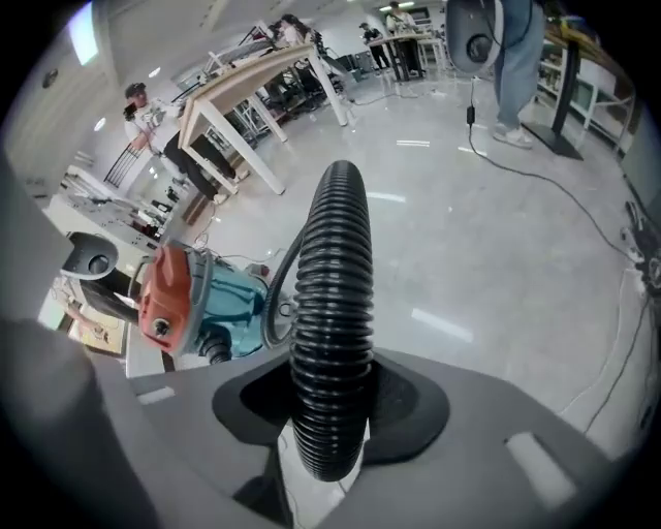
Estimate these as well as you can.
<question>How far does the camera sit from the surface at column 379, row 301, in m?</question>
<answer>0.432 metres</answer>
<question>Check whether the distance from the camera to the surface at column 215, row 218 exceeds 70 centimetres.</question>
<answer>yep</answer>
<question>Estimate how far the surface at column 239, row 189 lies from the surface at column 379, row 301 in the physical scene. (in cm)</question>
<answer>170.1 centimetres</answer>
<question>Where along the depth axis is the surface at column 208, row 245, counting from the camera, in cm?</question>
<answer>115.3 centimetres</answer>
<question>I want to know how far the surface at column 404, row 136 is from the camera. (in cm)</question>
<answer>69.2 centimetres</answer>
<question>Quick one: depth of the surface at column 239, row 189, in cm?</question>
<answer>137.8 centimetres</answer>
